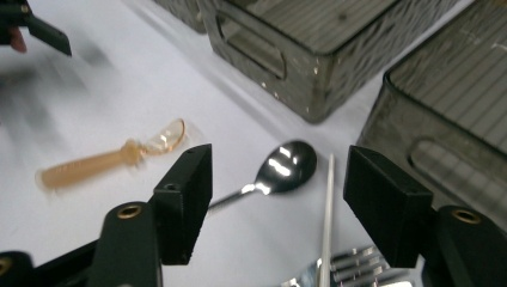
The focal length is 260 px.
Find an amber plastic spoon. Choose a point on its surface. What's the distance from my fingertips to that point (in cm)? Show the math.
Where the fingertips would meet: pixel (273, 158), depth ~ 11.2 cm
Amber plastic spoon: pixel (102, 162), depth ~ 21.8 cm
Forward = object depth - fingertip depth = 21.8 - 11.2 = 10.6 cm
Right of the fingertips ~ -13.6 cm
Down from the fingertips ~ 0.9 cm
Distance = sqrt(forward**2 + right**2 + down**2) = sqrt(10.6**2 + (-13.6)**2 + 0.9**2) = 17.3 cm
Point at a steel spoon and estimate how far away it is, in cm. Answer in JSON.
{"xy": [289, 165], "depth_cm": 18.4}
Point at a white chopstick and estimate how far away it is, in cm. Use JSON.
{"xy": [325, 215], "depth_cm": 18.1}
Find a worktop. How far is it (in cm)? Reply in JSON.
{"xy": [121, 97], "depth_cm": 26.8}
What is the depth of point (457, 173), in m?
0.183
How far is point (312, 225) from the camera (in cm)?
17.9
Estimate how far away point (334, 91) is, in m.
0.197
